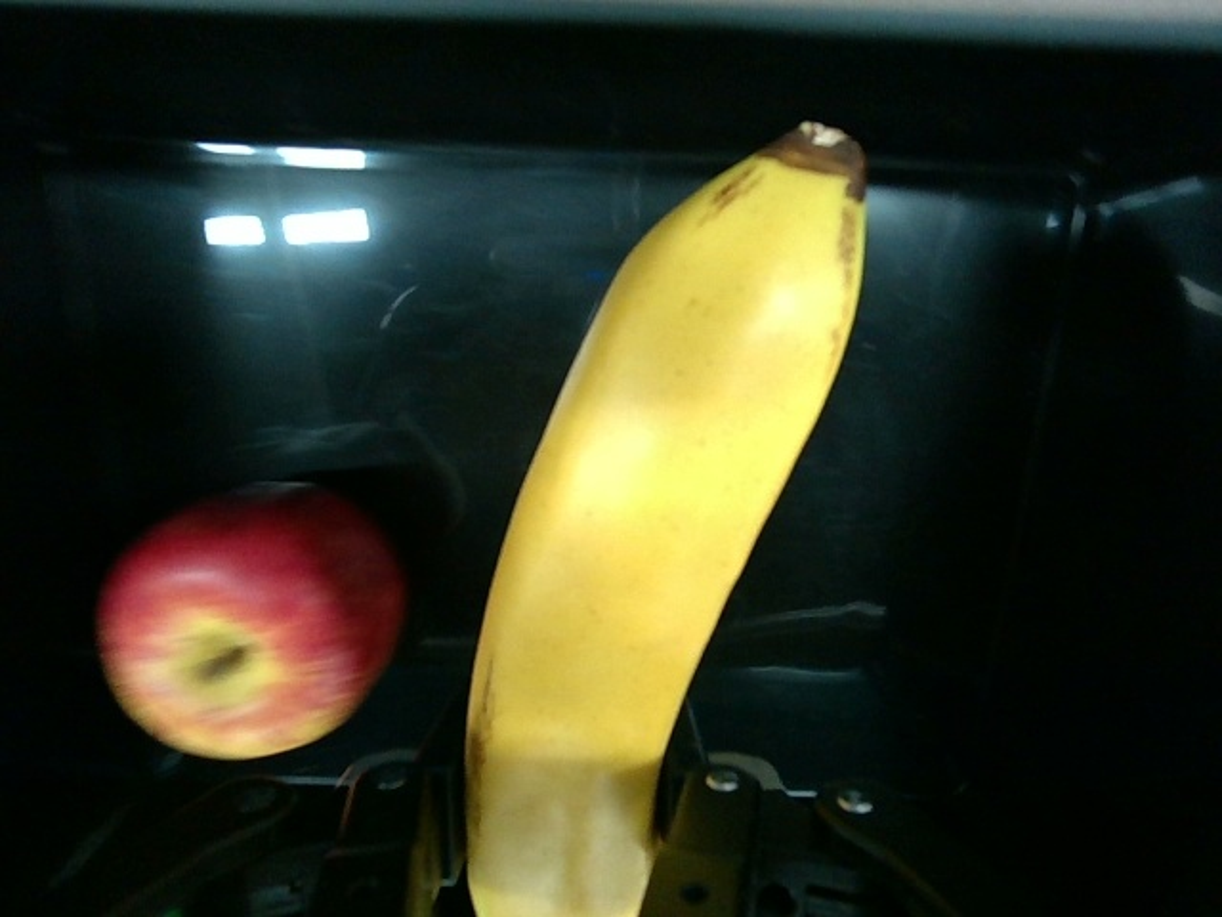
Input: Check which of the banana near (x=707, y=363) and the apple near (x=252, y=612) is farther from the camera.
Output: The apple is further.
